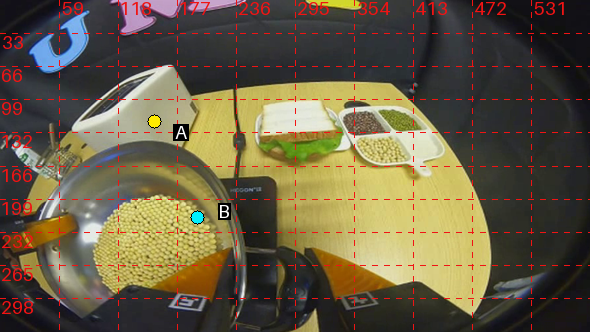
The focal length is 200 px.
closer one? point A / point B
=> point B
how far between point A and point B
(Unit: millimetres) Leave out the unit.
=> 172
